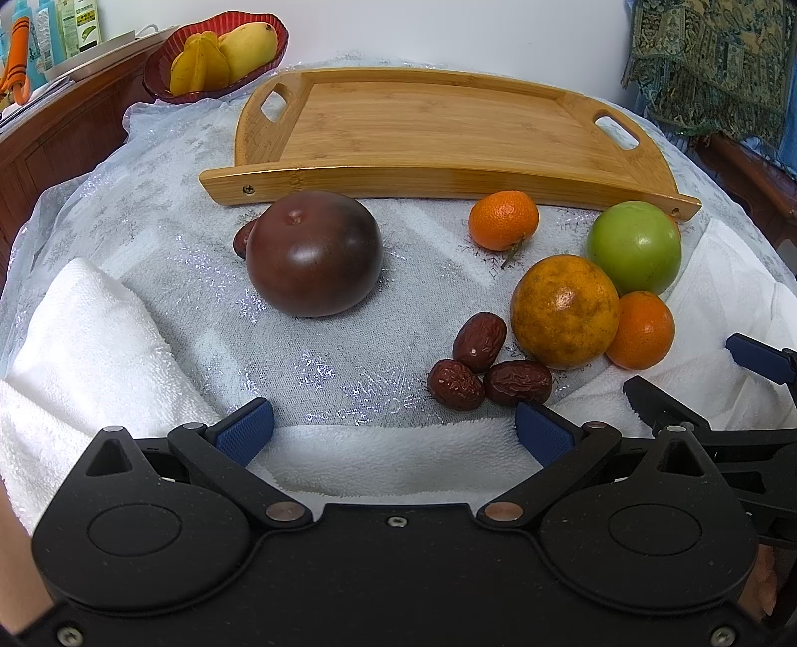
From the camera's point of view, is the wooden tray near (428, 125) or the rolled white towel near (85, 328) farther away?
wooden tray
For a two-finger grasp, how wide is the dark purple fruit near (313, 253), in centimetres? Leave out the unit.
6.4
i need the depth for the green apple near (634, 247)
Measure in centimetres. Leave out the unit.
16.4
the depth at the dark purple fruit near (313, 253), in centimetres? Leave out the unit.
15.3
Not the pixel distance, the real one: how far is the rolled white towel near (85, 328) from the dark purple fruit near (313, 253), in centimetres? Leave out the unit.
11.7
